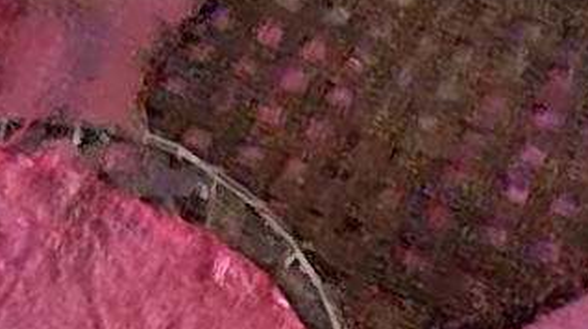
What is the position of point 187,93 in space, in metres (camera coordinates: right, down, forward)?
(-0.080, -0.054, 0.846)

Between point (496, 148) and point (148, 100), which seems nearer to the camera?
point (496, 148)

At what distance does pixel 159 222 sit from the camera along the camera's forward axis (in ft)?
1.641

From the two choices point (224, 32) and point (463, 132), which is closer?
point (463, 132)

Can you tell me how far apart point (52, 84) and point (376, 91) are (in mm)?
265

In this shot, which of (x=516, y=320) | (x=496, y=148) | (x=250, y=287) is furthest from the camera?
(x=496, y=148)

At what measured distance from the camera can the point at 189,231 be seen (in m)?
0.494

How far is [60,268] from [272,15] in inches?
17.01

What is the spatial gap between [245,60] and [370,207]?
0.187 meters

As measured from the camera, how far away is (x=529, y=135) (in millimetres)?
764

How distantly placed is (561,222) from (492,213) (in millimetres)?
44

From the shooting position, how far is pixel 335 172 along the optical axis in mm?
768

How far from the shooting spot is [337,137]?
2.611 feet

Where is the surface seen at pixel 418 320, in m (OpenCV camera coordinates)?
(0.076, 0.095, 0.670)

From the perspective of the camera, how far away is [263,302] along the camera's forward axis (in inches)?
18.25

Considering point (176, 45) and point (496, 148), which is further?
point (176, 45)

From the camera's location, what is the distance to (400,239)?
71.3cm

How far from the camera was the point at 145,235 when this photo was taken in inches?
19.59

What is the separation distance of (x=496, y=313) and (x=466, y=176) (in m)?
0.114

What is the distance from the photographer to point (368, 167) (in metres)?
0.770

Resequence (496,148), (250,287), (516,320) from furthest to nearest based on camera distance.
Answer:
(496,148) → (516,320) → (250,287)

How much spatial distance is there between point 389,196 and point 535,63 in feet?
0.519

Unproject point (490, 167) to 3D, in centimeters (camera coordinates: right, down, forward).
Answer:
(13.3, 0.2, 75.0)
